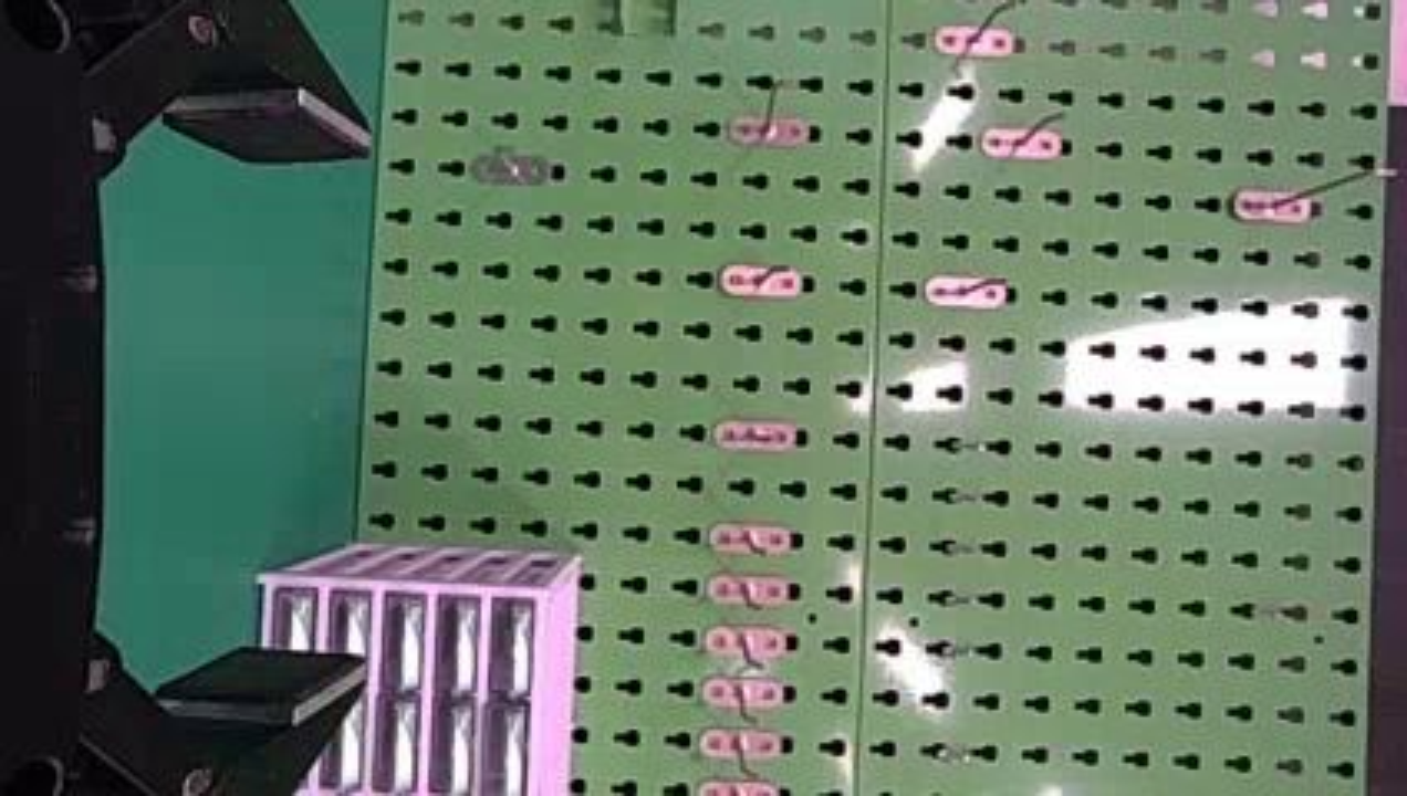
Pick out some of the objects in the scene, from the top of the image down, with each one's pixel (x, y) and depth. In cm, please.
- pink pegboard hook: [954, 41]; 69.6 cm
- pink pegboard hook: [748, 131]; 69.5 cm
- pink pegboard hook: [1000, 144]; 69.4 cm
- pink pegboard hook: [1252, 203]; 68.9 cm
- pink pegboard hook: [784, 283]; 69.2 cm
- pink pegboard hook: [944, 290]; 69.0 cm
- green pegboard: [910, 396]; 70.5 cm
- pink pegboard hook: [731, 436]; 69.3 cm
- pink pegboard hook: [728, 538]; 68.8 cm
- pink pegboard hook: [764, 592]; 68.6 cm
- pink pegboard hook: [764, 645]; 68.5 cm
- pink drawer cabinet: [469, 688]; 53.1 cm
- pink pegboard hook: [721, 691]; 68.5 cm
- pink pegboard hook: [744, 744]; 68.3 cm

